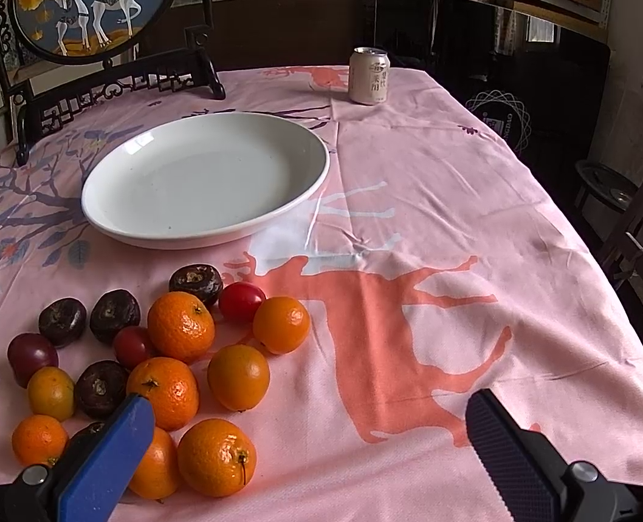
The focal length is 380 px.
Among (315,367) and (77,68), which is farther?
(77,68)

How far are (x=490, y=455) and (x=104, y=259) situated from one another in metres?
0.330

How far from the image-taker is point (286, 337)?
0.224 metres

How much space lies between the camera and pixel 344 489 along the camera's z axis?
0.168 meters

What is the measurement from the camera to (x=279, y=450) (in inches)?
7.47

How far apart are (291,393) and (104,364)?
0.401 feet

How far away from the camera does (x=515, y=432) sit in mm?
77

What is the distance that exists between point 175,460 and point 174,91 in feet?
2.175

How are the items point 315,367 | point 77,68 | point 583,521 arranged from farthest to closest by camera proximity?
point 77,68, point 315,367, point 583,521

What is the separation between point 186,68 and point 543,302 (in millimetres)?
677

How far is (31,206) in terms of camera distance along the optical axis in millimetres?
374

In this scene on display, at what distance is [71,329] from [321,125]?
15.22 inches

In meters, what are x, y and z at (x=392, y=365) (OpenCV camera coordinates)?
(0.046, 0.067, 0.231)

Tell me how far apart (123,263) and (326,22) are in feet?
3.801

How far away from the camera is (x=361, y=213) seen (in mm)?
347

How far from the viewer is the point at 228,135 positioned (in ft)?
1.463

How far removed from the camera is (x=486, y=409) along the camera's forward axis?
9.2cm

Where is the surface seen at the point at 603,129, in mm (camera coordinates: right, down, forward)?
(1162, -567, 1149)

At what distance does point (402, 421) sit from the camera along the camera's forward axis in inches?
7.98

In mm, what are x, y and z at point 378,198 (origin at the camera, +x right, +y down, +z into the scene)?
(56, -63, 366)

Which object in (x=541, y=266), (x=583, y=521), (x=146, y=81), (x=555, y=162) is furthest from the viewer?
(x=555, y=162)

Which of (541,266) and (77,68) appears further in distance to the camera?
(77,68)

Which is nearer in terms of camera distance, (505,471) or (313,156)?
(505,471)
